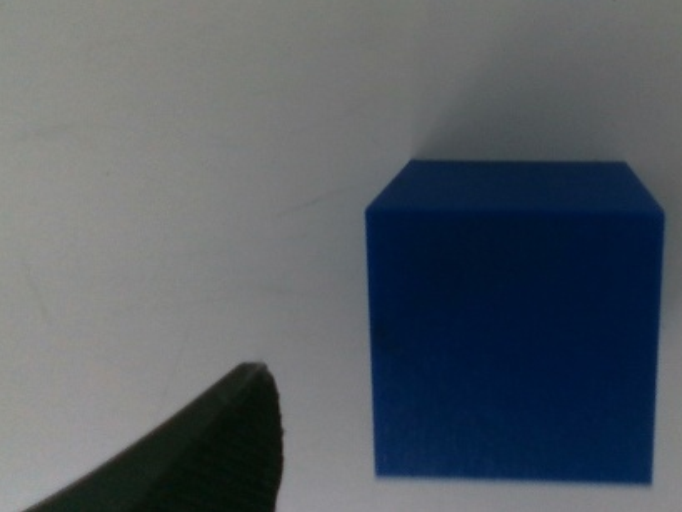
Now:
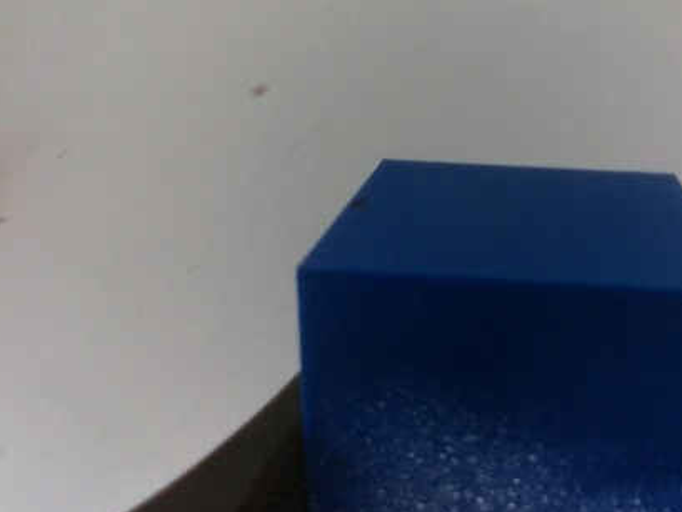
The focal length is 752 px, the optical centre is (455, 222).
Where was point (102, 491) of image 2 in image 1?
out of view
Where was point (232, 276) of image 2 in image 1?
out of view
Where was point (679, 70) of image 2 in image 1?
out of view
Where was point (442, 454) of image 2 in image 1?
moved
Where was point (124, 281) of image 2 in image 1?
out of view
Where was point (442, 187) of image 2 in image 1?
moved
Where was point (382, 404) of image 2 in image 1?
moved
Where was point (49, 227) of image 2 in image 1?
out of view
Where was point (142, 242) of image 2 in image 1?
out of view
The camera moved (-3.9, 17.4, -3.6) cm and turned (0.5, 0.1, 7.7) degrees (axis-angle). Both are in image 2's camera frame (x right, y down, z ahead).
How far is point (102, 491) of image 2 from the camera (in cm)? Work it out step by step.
Match in image 1: out of view, so can't triangulate
Depth by eye ~ 27.3 cm
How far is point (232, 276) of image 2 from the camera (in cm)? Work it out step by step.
Match in image 1: out of view, so can't triangulate
Depth by eye ~ 25.4 cm
